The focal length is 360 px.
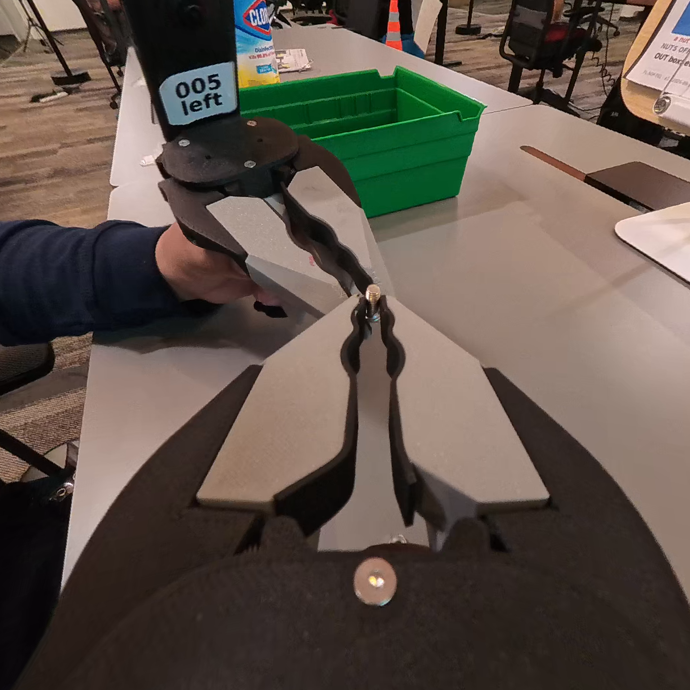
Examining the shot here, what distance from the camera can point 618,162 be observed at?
47.4 centimetres

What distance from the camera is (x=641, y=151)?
0.491m

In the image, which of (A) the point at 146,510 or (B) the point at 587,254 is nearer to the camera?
(A) the point at 146,510

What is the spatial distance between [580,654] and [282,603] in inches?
1.46

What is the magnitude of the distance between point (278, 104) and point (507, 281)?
1.256 ft

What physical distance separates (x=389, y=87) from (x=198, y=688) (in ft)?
2.041

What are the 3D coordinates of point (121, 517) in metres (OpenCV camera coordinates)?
(-0.037, 0.029, 0.066)

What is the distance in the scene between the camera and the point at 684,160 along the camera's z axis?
0.462 meters

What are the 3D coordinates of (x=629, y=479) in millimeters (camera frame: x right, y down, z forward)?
(171, 80, 206)

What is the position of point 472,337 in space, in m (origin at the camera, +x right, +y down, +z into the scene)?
(0.106, -0.008, 0.290)

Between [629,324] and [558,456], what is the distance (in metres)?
0.293

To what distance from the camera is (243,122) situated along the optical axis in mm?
213

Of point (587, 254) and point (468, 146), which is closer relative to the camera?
point (587, 254)

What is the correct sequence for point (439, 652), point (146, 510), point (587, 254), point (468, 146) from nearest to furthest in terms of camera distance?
1. point (439, 652)
2. point (146, 510)
3. point (587, 254)
4. point (468, 146)

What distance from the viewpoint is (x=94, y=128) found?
3.108 meters

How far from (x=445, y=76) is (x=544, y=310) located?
31.90 inches

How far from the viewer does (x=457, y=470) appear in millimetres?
69

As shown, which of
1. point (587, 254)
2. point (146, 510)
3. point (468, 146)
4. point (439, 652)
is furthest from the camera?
point (468, 146)

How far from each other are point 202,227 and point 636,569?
0.611ft

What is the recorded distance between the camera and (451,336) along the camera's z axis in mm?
293

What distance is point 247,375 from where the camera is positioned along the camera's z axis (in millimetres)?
95

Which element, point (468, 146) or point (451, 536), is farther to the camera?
point (468, 146)

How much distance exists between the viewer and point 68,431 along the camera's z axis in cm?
118.2
